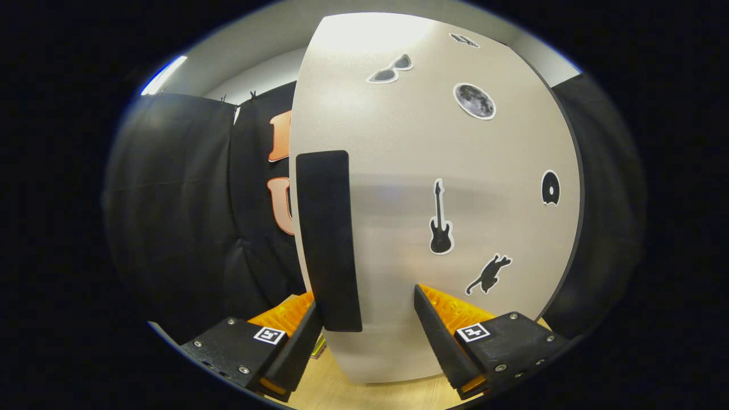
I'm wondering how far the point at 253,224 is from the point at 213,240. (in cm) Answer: Approximately 27.8 cm.
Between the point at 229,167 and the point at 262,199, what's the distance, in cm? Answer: Approximately 33.8 cm.
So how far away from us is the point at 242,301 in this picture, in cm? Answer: Approximately 84.6 cm.
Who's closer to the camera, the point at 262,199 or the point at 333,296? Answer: The point at 333,296.
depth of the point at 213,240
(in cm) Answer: Approximately 74.7 cm.
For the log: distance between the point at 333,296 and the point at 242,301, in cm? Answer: Approximately 121.1 cm.
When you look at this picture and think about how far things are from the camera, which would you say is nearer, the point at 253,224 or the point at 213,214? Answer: The point at 213,214.
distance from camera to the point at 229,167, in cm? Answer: Approximately 85.4 cm.
